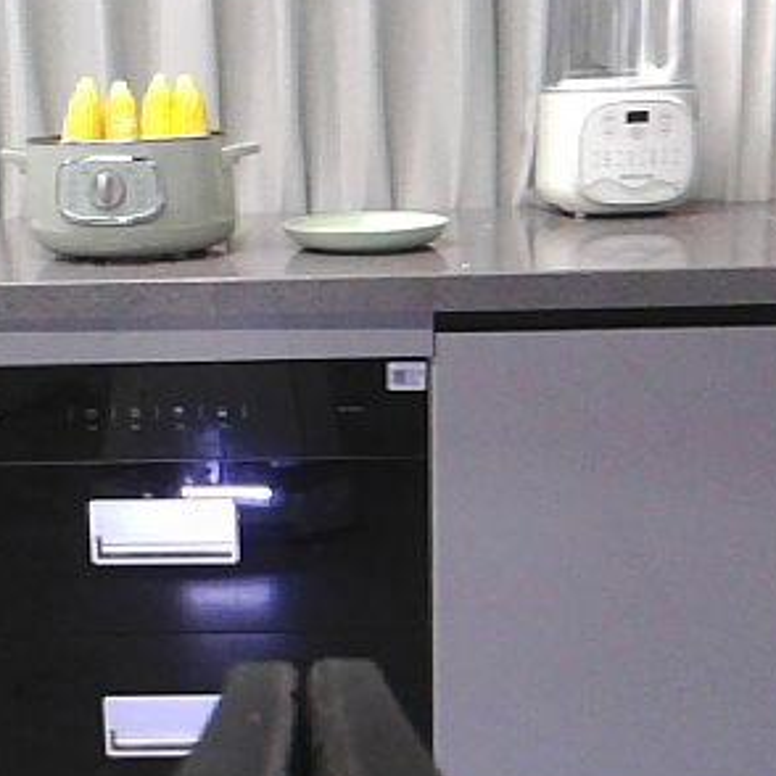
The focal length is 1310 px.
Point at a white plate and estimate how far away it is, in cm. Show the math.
Pixel: (386, 228)
Edges: (286, 232), (442, 232)
Size in the image = 442 - 286 = 156 px
Actual size ≈ 17.9 cm
Depth = focal length * actual size / size in the image = 1310 * 17.9 / 156 = 150.3 cm
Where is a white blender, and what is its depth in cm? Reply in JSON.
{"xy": [618, 104], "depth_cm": 167.9}
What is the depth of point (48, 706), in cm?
149.6
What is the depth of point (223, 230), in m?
1.500
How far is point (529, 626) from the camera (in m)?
1.439
